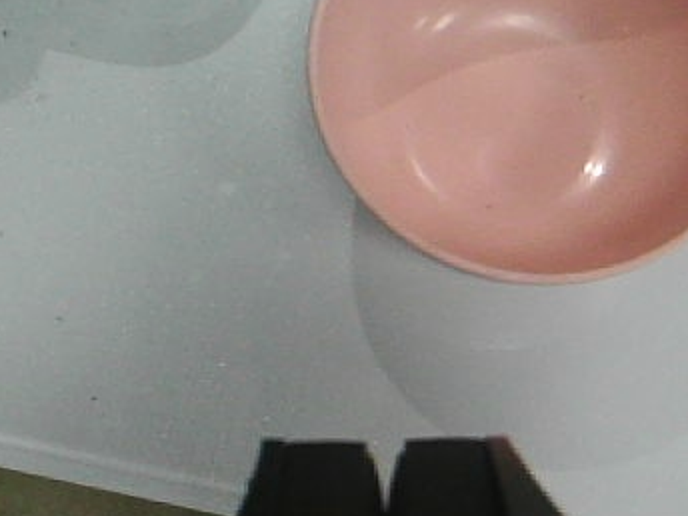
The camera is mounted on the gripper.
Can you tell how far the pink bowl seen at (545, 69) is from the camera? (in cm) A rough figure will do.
33 cm
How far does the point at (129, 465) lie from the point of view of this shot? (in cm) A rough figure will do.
31 cm
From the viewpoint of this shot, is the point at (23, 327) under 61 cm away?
yes
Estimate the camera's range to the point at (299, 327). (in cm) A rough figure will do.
33 cm
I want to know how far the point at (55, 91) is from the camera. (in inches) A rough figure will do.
14 in
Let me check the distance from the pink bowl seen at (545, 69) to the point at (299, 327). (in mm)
121 mm
